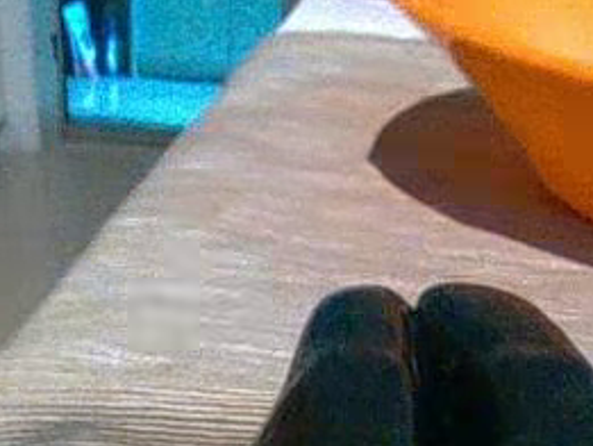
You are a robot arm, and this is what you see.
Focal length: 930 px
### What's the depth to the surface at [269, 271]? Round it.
0.23 meters.

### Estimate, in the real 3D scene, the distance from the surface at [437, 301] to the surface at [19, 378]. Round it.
0.12 meters.

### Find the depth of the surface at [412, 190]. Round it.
0.29 meters.

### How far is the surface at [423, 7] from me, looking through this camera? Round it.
0.26 meters.

